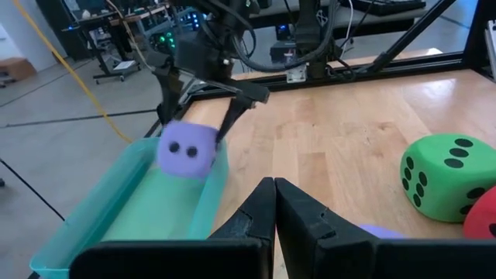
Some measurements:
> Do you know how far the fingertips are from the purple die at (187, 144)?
Approximately 10.3 inches.
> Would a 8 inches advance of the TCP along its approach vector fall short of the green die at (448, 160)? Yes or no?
No.
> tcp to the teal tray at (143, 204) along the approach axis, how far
Approximately 10.1 inches.
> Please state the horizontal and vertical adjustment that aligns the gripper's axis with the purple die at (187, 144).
Left: 3.9 inches / down: 2.7 inches.
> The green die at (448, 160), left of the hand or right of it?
Right.
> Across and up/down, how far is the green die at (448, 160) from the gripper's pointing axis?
Right: 8.2 inches / down: 2.2 inches.
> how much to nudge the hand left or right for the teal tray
Left: 7.4 inches.
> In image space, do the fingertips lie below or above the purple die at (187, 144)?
Below.
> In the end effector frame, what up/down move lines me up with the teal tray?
Down: 7.3 inches.
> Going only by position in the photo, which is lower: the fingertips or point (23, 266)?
Point (23, 266).
